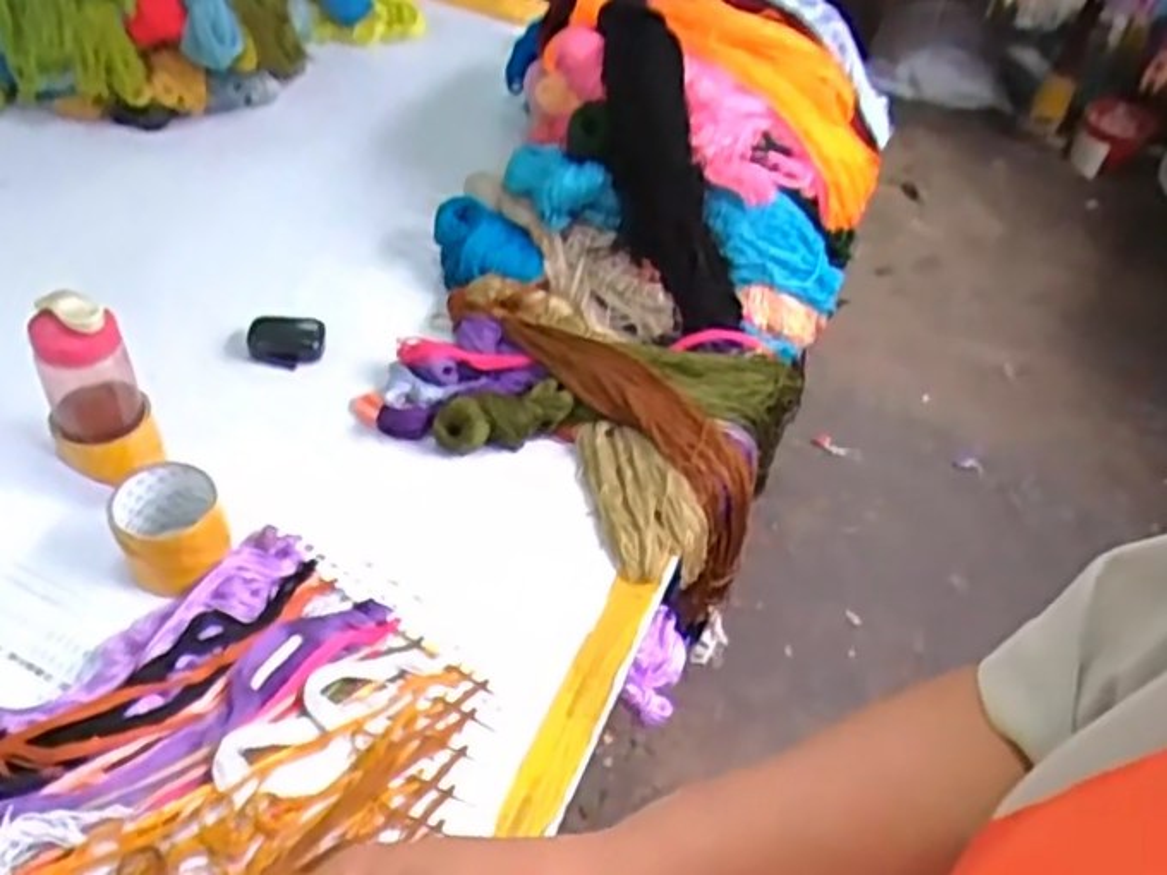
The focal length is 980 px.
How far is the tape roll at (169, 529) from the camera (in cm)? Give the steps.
Edge pixels: (140, 470), (195, 584)
Actual span ≈ 10.5 cm
Span in the image = √((195 - 140)² + (584 - 470)²) = 127 px
Distance = focal length · actual span / span in the image = 980 · 10.5 / 127 = 81.0 cm
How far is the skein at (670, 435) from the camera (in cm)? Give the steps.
Edge pixels: (468, 286), (715, 606)
Actual span ≈ 42.4 cm
Span in the image = √((715 - 468)² + (606 - 286)²) = 404 px
Distance = focal length · actual span / span in the image = 980 · 42.4 / 404 = 102.9 cm
